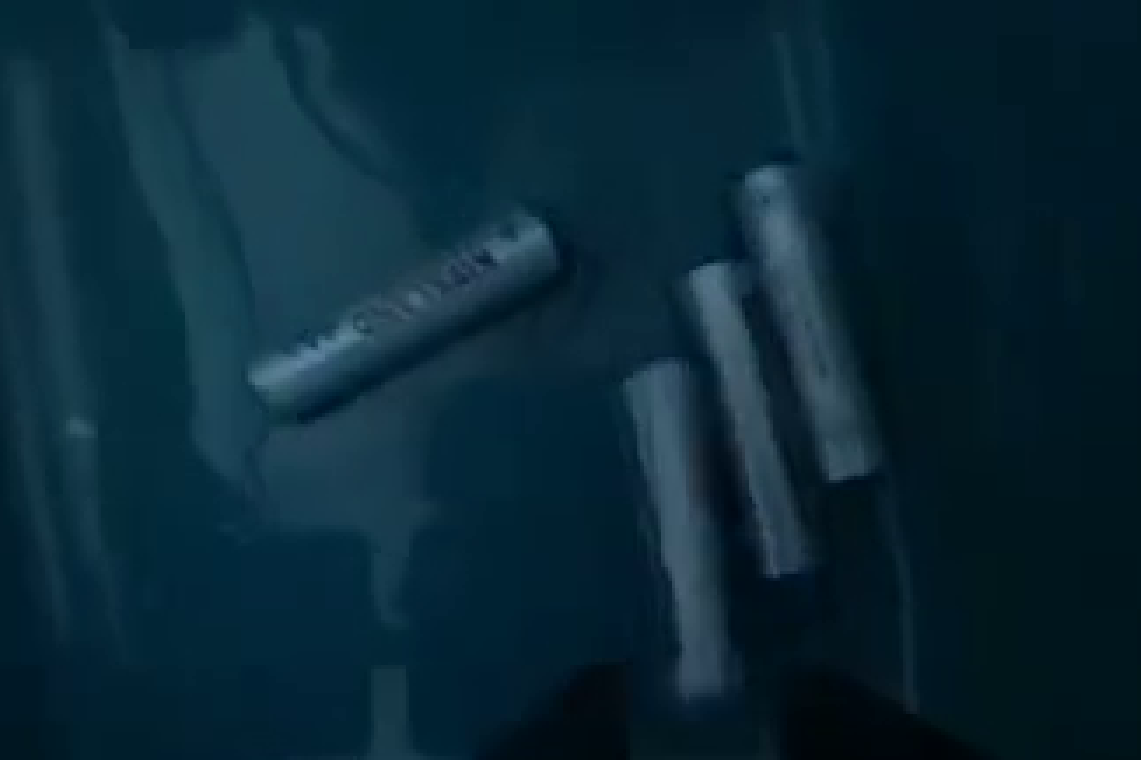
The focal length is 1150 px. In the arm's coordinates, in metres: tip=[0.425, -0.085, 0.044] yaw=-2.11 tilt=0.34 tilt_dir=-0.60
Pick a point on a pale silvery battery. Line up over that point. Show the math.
Pale silvery battery: pixel (488, 278)
Going straight down, the gripper lands at: (660, 651)
Offset right in the image: about -0.023 m
Offset up in the image: about 0.049 m
Image right, in the arm's axes = (cos(yaw), sin(yaw)) = (cos(-2.11), sin(-2.11)) = (-0.513, -0.858)
Image up, in the arm's axes = (-sin(yaw), cos(yaw)) = (0.858, -0.513)
Move = offset right * image right + offset up * image up = -0.023 * (-0.513, -0.858) + 0.049 * (0.858, -0.513) = (0.054, -0.005) m
New position = tip + move = (0.425, -0.085) + (0.054, -0.005) = (0.479, -0.090) m
Length of the move = sqrt(0.054^2 + (-0.005)^2) = 0.054 m
Lined up to begin with (within 0.02 m)? 0.054 >= 0.02, so no
